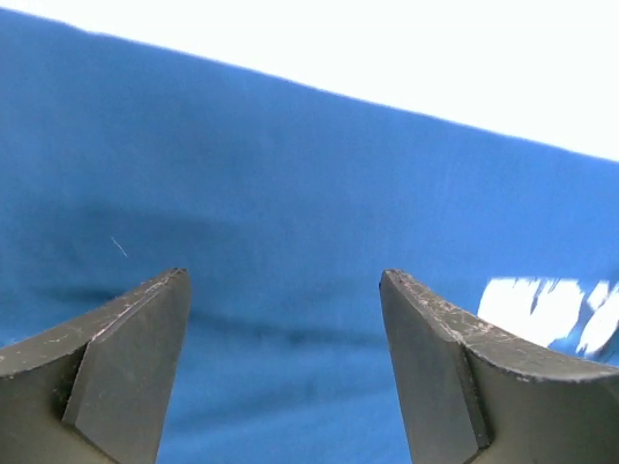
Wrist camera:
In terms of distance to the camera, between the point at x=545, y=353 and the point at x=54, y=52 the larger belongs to the point at x=54, y=52.
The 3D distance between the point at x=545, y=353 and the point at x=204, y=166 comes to 0.156 m.
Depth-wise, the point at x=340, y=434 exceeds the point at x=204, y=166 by 0.053 m.
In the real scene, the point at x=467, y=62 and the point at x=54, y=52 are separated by 0.192 m, point to point.
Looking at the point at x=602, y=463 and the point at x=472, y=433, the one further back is the point at x=472, y=433.
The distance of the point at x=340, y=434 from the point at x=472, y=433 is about 0.195 m.
